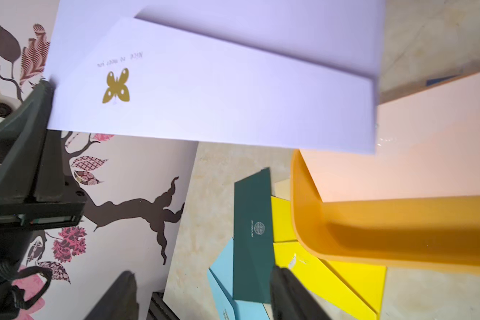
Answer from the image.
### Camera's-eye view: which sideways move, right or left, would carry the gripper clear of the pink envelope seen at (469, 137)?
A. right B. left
B.

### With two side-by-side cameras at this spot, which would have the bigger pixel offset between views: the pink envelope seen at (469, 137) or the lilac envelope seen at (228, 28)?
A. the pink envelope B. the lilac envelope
B.

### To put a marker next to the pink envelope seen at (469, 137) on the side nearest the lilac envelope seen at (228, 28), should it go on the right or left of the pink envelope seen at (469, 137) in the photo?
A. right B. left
B.

